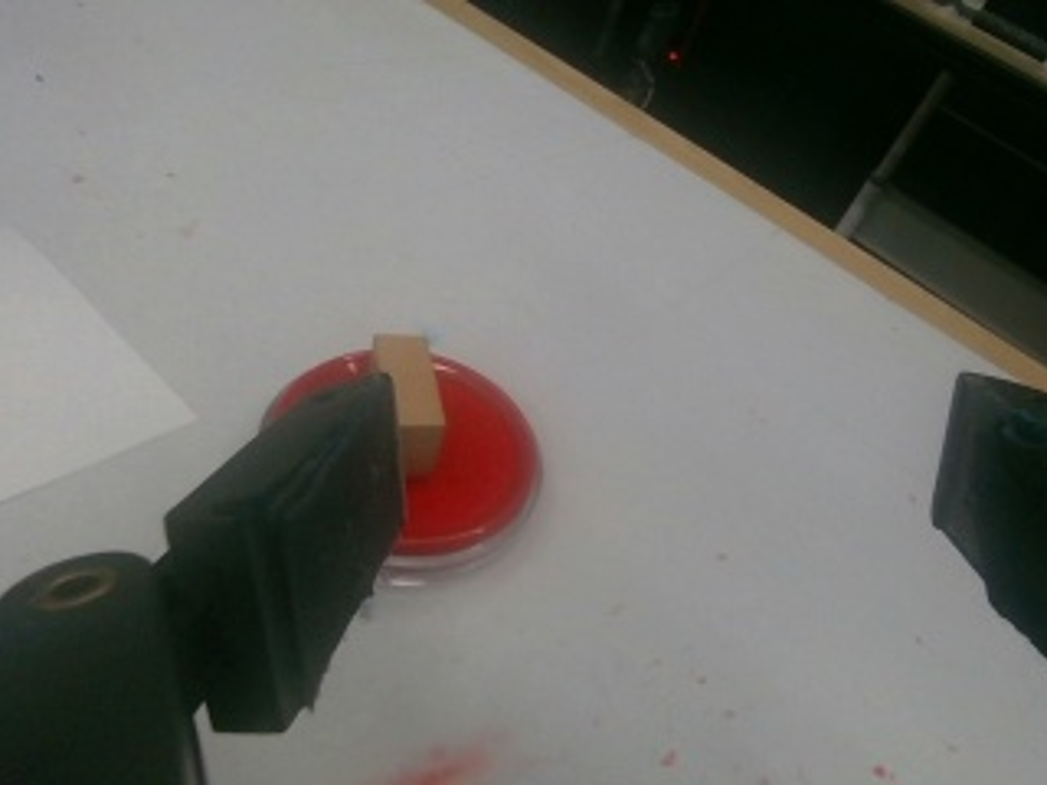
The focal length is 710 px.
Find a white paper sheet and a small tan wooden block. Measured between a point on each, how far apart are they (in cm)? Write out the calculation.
White paper sheet: at (44, 397), depth ~ 19.1 cm
Small tan wooden block: at (400, 351), depth ~ 19.7 cm
Offset across the image ~ 9.6 cm
Depth offset = 19.7 - 19.1 = 0.6 cm
Distance = sqrt(offset across the image**2 + depth offset**2) = sqrt(9.6**2 + 0.6**2) = 9.6 cm
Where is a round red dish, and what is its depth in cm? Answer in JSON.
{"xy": [469, 502], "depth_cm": 19.7}
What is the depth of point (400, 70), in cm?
42.2
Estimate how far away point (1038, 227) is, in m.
1.49
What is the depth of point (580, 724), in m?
0.18
